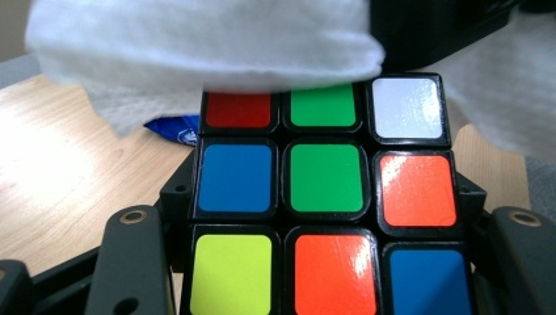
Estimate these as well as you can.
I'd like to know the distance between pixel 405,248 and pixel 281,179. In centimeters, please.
3.3 cm
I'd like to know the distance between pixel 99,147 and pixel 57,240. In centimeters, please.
10.8 cm
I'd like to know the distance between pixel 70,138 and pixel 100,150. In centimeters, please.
4.6 cm
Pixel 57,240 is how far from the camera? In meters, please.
0.208 m
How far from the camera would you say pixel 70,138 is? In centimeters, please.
29.9 cm
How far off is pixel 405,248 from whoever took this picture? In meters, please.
0.065 m
